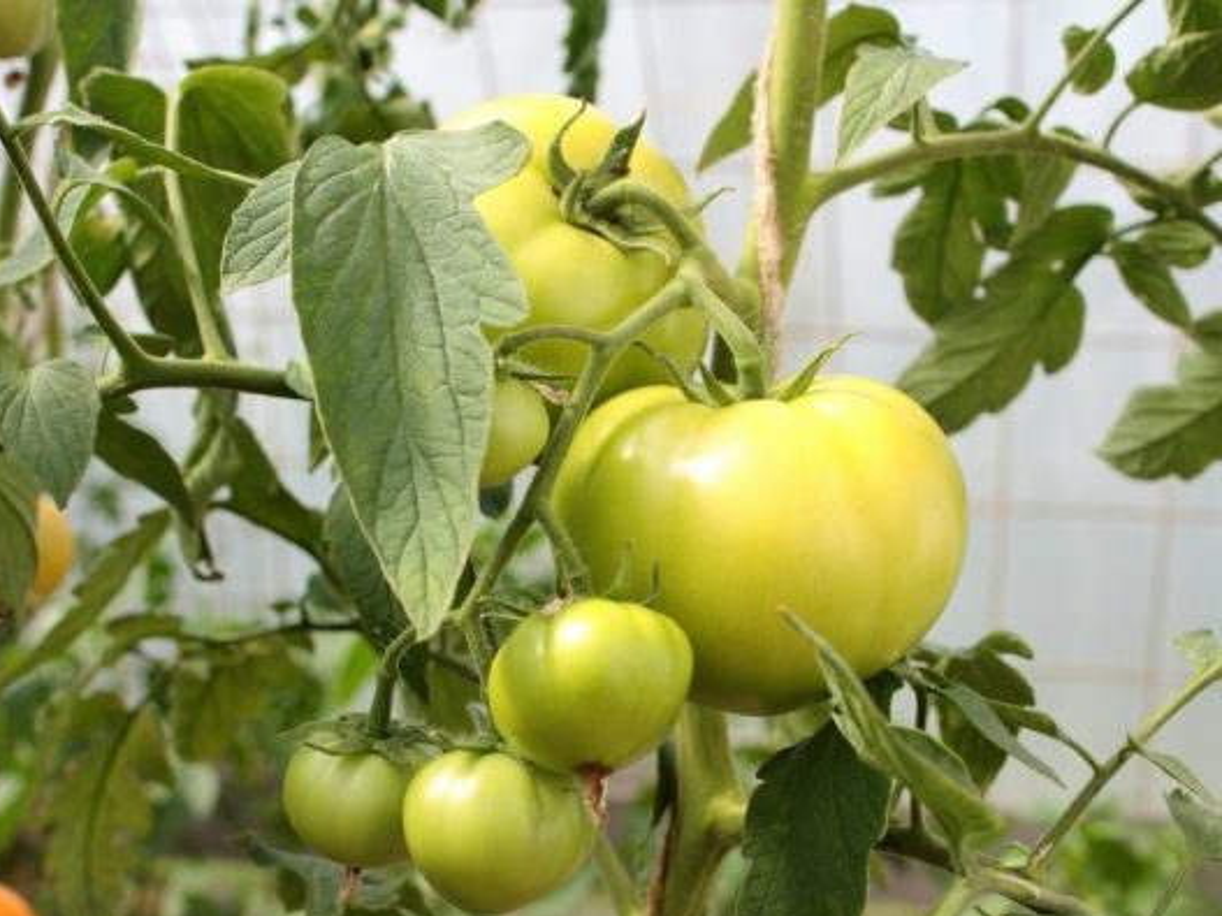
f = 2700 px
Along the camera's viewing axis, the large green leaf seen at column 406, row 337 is 558 mm out.
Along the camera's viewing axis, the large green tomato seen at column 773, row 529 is 606 mm out.
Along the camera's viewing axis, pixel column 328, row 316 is 558 mm out.
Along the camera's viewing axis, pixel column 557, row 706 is 575 mm out.
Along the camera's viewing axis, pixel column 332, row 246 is 564 mm out.
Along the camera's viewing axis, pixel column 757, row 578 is 606 mm out.
